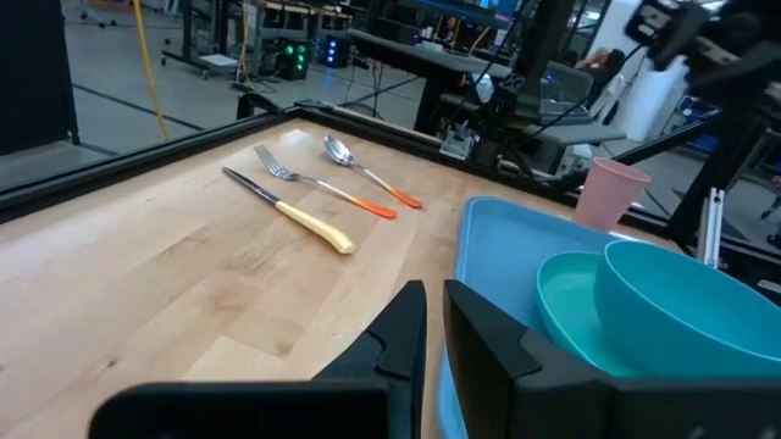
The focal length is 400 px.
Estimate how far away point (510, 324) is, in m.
0.077
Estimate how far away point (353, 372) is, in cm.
6.0
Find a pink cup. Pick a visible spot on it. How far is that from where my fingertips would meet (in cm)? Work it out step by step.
Where the fingertips would meet: pixel (430, 292), depth ≈ 11.0 cm
Pink cup: pixel (610, 188), depth ≈ 63.1 cm
Forward = object depth - fingertip depth = 63.1 - 11.0 = 52.1 cm
Right of the fingertips ≈ 33.9 cm
Down from the fingertips ≈ -7.6 cm
Distance = sqrt(forward^2 + right^2 + down^2) = sqrt(52.1^2 + 33.9^2 + (-7.6)^2) = 62.6 cm
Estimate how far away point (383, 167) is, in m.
0.676
